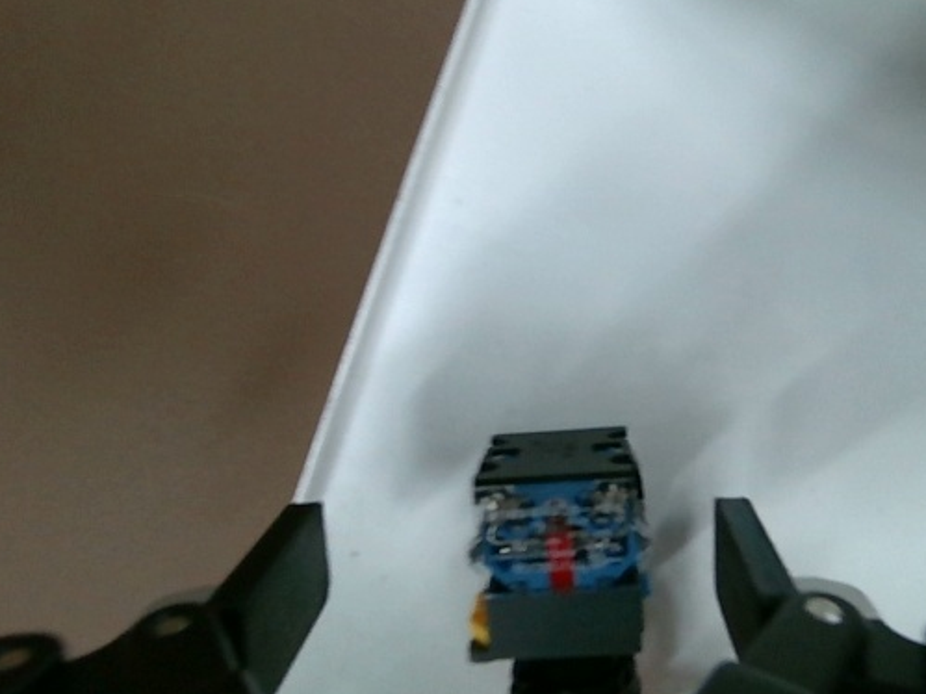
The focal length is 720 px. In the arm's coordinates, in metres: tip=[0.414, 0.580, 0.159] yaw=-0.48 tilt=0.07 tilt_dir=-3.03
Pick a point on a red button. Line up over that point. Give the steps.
Red button: pixel (559, 542)
Spot straight below the gripper: (526, 493)
Offset right in the picture ≈ 0.009 m
Offset up in the picture ≈ -0.008 m
Picture right, in the arm's axes = (cos(yaw), sin(yaw)) = (cos(-0.48), sin(-0.48)) = (0.887, -0.462)
Picture up, in the arm's axes = (-sin(yaw), cos(yaw)) = (0.462, 0.887)
Move = offset right × picture right + offset up × picture up = 0.009 × (0.887, -0.462) + (-0.008) × (0.462, 0.887) = (0.004, -0.011) m
Goal = tip + move = (0.414, 0.580) + (0.004, -0.011) = (0.418, 0.569) m
Length of the move = √(0.004² + (-0.011)²) = 0.012 m
Lined up already (within 0.02 m)? 0.012 < 0.02, so yes
